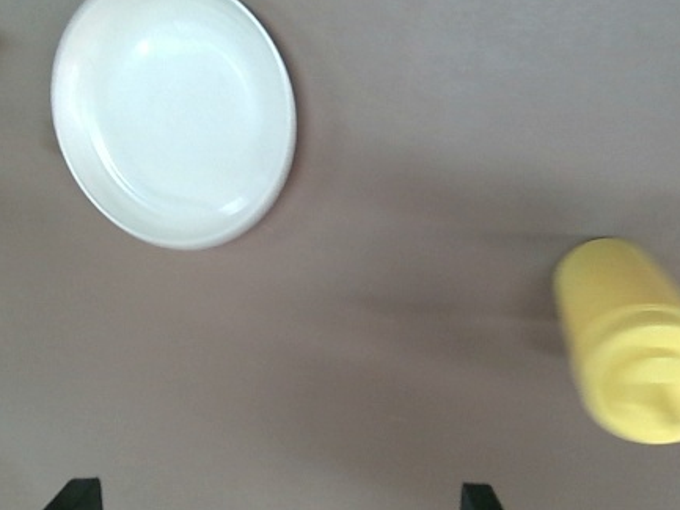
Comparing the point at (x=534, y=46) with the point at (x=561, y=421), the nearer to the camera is the point at (x=534, y=46).
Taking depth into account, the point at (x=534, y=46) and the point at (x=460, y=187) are 103 mm apart.
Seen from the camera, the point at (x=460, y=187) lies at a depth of 435 mm.
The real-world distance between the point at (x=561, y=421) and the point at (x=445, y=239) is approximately 168 mm.
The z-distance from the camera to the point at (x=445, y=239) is 448 mm.
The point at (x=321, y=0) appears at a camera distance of 426 mm.
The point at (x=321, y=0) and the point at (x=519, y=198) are 195 mm apart.
